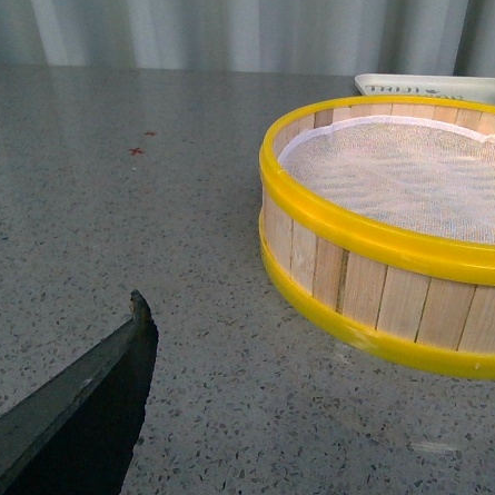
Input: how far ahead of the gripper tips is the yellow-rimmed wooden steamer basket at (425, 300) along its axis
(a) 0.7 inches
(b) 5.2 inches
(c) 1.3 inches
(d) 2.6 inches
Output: d
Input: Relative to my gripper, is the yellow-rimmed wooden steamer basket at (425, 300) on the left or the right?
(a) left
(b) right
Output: b
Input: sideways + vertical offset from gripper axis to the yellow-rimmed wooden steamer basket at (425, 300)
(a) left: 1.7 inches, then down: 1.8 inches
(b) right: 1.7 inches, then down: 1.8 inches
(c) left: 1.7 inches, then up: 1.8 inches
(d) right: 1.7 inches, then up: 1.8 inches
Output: b
